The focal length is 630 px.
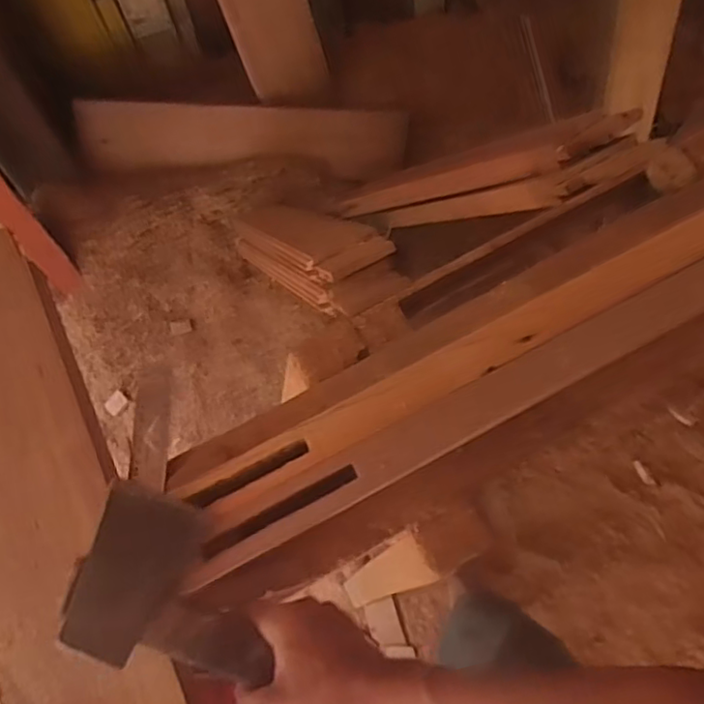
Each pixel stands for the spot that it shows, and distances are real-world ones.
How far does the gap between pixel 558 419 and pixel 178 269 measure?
83.1cm

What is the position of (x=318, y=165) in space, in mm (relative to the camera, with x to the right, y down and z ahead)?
(-64, -355, 1212)

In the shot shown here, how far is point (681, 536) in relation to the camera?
1248 mm

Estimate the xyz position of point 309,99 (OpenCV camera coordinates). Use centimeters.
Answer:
(-7.9, -47.3, 118.8)

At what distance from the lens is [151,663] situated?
474mm

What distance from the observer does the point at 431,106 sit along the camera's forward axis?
1.246 meters

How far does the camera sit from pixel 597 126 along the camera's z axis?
0.739m

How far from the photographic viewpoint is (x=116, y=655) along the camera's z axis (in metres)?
0.418

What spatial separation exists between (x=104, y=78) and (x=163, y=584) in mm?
974

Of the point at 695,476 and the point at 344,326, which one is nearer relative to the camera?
the point at 344,326

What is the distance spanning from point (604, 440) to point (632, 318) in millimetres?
876

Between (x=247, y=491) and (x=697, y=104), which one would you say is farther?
(x=697, y=104)

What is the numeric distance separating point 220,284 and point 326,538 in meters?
0.766

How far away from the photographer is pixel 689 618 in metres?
1.205

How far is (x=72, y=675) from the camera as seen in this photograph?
0.475 m

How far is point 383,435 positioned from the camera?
1.621 feet

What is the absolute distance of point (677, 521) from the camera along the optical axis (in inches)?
49.65

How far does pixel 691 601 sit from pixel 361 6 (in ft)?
4.280

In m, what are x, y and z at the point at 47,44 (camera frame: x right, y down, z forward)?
(-0.485, -0.491, 1.012)

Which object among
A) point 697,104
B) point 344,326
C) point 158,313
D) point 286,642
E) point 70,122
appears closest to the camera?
point 286,642

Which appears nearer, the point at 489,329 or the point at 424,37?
the point at 489,329

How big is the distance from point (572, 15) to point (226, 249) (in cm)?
87.8

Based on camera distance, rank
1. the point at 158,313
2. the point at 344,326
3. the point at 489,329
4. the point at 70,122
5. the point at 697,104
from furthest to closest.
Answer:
the point at 697,104
the point at 158,313
the point at 70,122
the point at 344,326
the point at 489,329
